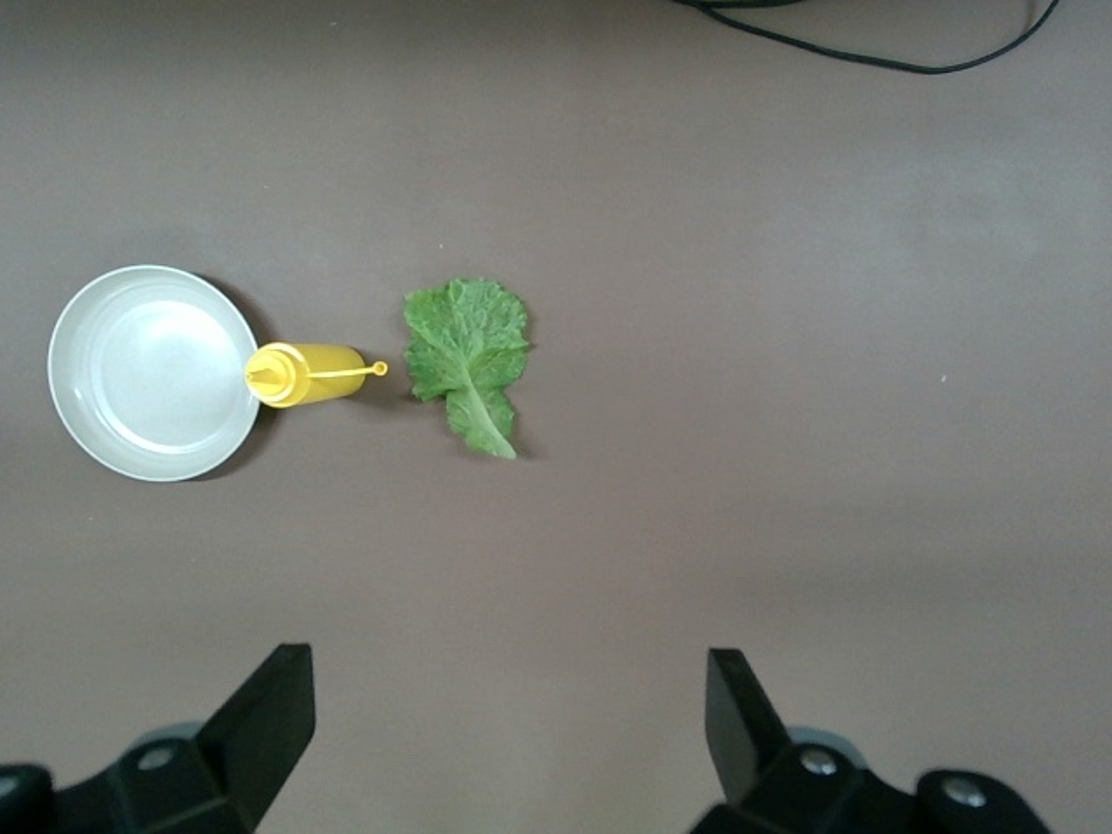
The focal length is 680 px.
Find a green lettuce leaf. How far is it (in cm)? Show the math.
Position in the image: (469, 346)
Endpoints: (466, 278), (466, 442)
Span in pixels = 442 - 278 = 164 px
True span: about 14.9 cm
Distance from the camera = focal length * true span / span in pixels = 680 * 14.9 / 164 = 61.8 cm
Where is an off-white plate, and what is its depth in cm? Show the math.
Position in the image: (152, 346)
Endpoints: (153, 266), (153, 480)
Span in pixels = 480 - 266 = 214 px
True span: about 19.7 cm
Distance from the camera = focal length * true span / span in pixels = 680 * 19.7 / 214 = 62.6 cm
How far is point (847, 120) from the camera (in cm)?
59.9
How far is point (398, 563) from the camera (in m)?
0.652
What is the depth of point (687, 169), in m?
0.607
